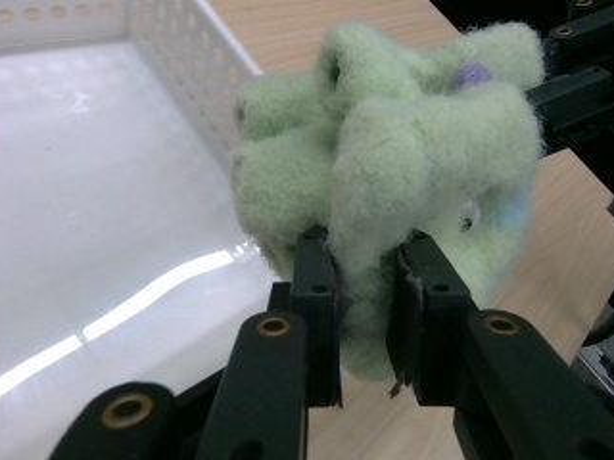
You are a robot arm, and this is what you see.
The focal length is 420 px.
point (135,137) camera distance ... 28.0cm.
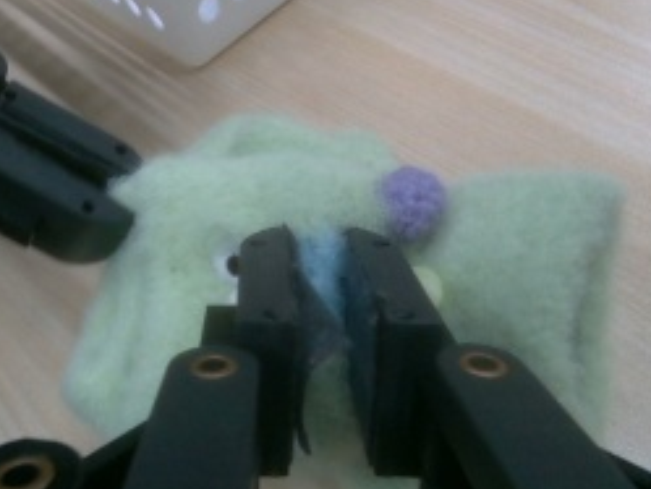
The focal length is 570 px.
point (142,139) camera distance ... 20.1cm.
